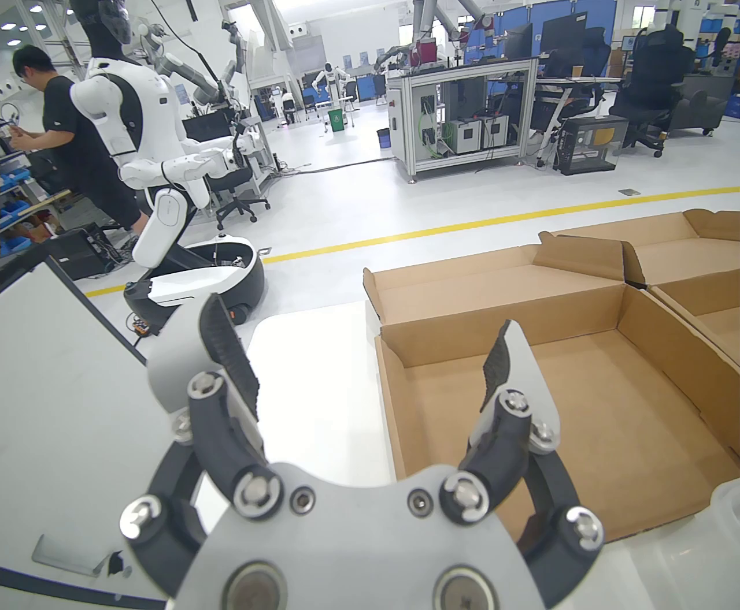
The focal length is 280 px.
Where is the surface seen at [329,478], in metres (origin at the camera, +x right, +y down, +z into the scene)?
(-0.032, 0.176, 0.283)

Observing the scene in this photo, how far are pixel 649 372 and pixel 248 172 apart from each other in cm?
310.6

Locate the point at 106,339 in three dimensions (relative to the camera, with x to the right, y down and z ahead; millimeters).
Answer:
(-451, 55, 469)

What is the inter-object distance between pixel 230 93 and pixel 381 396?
4.054 metres

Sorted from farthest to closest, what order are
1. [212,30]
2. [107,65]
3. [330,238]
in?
1. [212,30]
2. [330,238]
3. [107,65]

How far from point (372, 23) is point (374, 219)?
16.044 feet

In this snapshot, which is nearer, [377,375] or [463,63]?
[377,375]

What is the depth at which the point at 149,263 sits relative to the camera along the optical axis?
1433 millimetres

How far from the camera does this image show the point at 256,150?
308.3 centimetres

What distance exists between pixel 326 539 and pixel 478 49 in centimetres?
391.0

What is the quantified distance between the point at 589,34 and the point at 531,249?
3.141 metres

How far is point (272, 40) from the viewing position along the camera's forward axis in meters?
4.660

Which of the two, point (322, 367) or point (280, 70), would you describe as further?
point (280, 70)

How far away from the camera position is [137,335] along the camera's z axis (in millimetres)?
1687

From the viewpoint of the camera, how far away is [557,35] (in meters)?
2.141

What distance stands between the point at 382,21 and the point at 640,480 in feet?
22.221

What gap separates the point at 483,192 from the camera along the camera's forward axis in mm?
2397

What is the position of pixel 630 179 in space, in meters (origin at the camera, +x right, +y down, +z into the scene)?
(2.304, -1.104, 2.189)

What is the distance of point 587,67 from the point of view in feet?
7.199

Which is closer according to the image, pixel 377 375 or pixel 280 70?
pixel 377 375

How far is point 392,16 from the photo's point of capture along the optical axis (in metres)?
4.451

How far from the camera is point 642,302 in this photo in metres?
0.304

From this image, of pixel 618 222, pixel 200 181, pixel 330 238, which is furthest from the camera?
pixel 330 238
